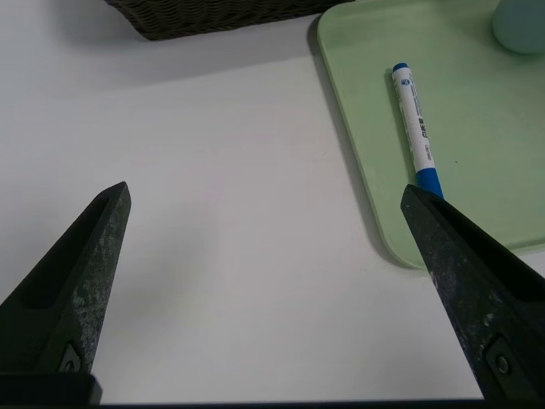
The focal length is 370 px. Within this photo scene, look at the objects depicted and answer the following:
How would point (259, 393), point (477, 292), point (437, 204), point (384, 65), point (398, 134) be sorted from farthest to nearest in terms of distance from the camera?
1. point (384, 65)
2. point (398, 134)
3. point (259, 393)
4. point (437, 204)
5. point (477, 292)

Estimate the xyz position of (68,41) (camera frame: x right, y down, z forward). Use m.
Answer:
(-0.209, -0.167, 0.356)

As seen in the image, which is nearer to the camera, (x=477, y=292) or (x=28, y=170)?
(x=477, y=292)

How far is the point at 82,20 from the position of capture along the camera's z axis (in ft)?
1.199

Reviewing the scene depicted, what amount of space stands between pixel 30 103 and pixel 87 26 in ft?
0.334

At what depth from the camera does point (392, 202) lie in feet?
1.042

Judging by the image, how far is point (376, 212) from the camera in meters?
0.306

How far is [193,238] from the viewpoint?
30.0 centimetres

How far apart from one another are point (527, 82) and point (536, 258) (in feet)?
0.554

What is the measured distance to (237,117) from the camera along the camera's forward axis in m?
0.338

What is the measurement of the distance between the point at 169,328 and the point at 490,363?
23.8 cm

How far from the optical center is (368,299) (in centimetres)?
29.3

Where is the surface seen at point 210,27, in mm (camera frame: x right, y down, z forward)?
(-62, -174, 356)

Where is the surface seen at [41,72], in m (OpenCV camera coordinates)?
(-0.230, -0.132, 0.343)

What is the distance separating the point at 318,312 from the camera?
0.288 m

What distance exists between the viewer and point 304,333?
0.282 meters

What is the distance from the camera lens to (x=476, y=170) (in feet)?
1.089

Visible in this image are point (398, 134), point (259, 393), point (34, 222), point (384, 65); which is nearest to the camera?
point (259, 393)

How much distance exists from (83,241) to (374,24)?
37.7 centimetres

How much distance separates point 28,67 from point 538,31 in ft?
1.570

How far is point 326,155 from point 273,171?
0.163 ft

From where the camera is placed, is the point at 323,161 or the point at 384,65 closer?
the point at 323,161

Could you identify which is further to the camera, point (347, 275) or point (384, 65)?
point (384, 65)
